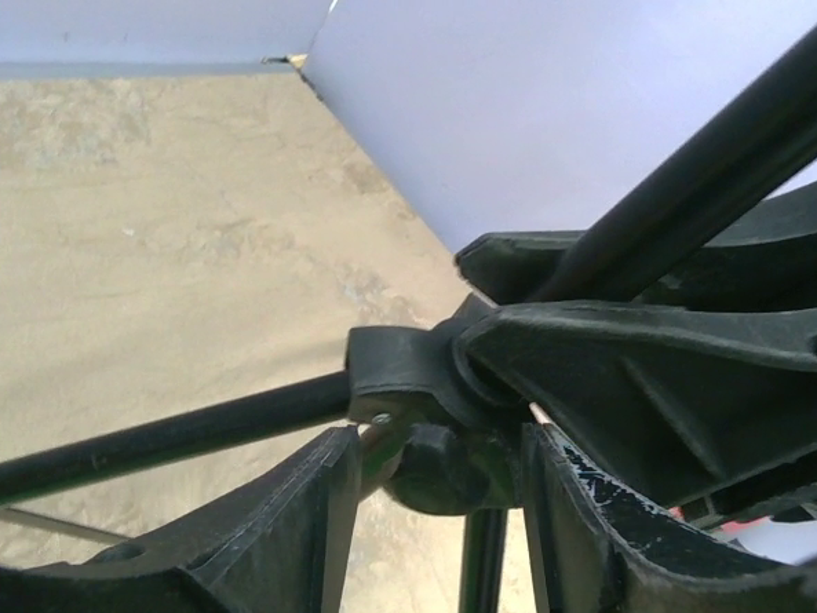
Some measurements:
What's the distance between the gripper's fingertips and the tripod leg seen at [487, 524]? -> 1.4 in
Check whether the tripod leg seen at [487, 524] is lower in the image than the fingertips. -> yes
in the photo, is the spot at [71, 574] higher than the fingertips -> no
